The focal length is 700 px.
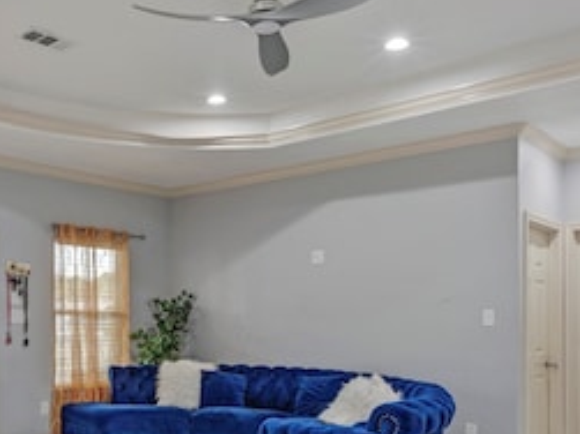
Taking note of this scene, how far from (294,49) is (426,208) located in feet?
6.74

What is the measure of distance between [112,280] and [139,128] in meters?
1.80

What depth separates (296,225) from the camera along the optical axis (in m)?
6.81

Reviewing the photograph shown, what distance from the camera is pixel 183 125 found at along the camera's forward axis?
6.11 meters

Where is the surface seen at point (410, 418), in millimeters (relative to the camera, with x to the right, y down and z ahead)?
(608, 1061, 3736)

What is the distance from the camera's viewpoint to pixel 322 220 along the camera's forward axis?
261 inches

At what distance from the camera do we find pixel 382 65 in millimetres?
5036

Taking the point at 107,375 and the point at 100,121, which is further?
the point at 107,375

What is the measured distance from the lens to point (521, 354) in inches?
217

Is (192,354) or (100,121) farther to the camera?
(192,354)

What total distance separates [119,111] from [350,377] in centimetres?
293

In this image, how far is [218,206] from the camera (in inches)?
293

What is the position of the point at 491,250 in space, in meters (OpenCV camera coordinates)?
(1.48, 0.29, 5.75)

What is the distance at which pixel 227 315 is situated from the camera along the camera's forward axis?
719 centimetres

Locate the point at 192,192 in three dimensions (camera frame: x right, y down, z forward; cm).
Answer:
(-108, -25, 764)

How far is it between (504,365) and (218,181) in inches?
131

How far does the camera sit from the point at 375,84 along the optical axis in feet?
17.8

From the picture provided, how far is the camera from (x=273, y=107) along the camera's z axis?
5.90 meters

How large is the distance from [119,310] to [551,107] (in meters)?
4.16

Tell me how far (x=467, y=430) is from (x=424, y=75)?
2692mm

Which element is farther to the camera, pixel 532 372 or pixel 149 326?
pixel 149 326
